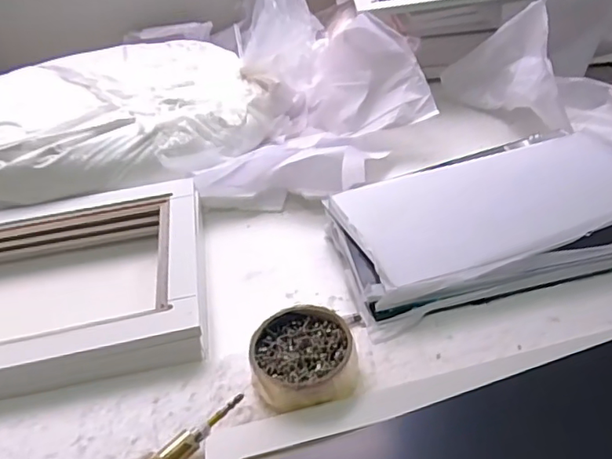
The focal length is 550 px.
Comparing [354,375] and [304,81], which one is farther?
[304,81]

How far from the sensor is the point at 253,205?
71.0 cm

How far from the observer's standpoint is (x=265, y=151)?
737mm

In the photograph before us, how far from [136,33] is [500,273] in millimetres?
872

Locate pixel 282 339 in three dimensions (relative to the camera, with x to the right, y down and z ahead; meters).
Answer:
(-0.020, 0.092, 0.463)

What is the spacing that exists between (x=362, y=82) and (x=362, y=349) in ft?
1.50

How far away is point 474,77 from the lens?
0.88m

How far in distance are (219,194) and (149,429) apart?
331 mm

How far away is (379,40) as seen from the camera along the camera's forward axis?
32.63 inches

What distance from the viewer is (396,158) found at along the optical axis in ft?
2.54

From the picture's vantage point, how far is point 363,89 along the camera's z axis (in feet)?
2.65

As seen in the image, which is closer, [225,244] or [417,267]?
[417,267]

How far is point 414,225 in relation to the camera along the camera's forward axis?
1.836ft

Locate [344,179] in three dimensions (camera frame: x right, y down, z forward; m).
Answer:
(0.047, -0.062, 0.677)

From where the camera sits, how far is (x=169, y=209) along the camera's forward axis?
0.63 metres

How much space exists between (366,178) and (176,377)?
38.9 cm

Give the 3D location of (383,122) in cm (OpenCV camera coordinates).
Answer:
(11.3, -15.6, 79.2)

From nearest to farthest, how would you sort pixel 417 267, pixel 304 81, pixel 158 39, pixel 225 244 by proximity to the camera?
pixel 417 267 → pixel 225 244 → pixel 304 81 → pixel 158 39

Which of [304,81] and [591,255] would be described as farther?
[304,81]

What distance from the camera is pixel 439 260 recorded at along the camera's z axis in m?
0.51

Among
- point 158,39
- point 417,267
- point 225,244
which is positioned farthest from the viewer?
point 158,39

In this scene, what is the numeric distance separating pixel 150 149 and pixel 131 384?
0.33 metres

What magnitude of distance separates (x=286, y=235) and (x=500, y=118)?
1.425 ft
